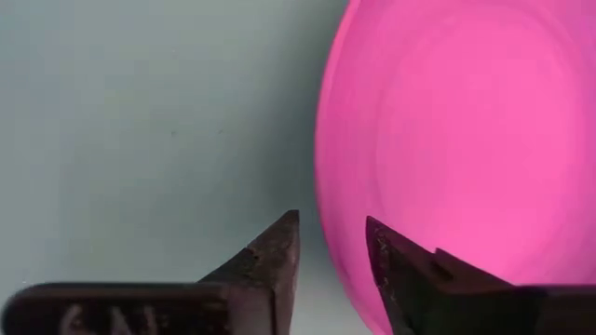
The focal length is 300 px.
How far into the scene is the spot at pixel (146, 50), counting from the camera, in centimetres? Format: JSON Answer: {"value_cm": 10.6}
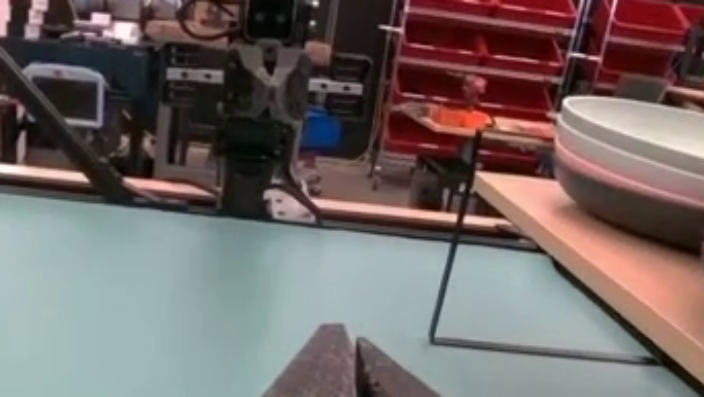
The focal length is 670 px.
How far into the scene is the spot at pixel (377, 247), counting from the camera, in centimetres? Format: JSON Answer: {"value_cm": 77.0}
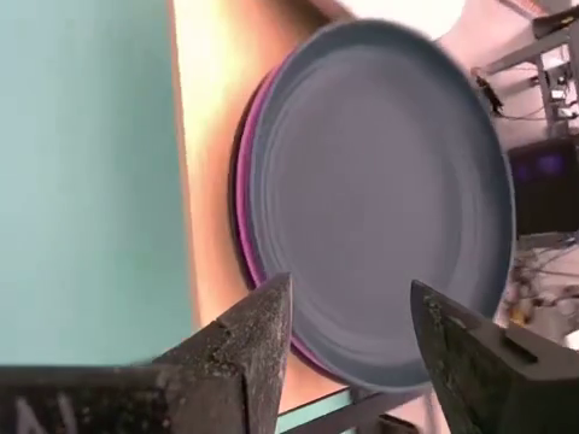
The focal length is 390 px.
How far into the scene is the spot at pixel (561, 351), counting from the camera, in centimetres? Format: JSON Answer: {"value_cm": 6.0}
